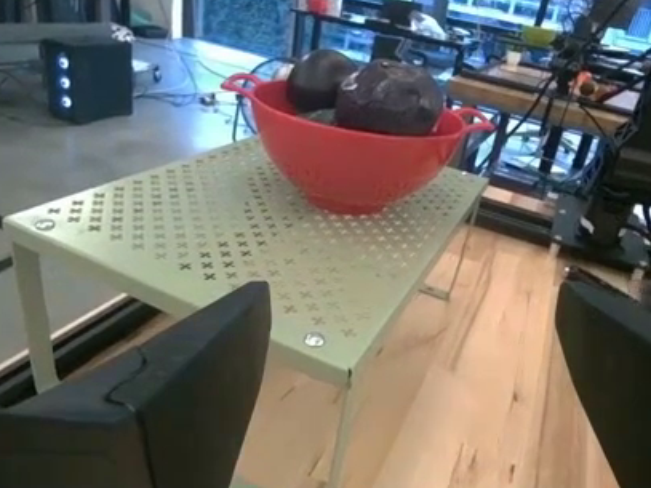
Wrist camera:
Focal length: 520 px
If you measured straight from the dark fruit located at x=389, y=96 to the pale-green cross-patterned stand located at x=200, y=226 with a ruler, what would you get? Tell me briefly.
Roughly 13.8 centimeters.
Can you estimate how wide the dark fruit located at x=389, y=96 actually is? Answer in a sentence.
My estimate is 4.5 centimeters.
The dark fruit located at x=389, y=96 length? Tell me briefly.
6.4 centimeters.
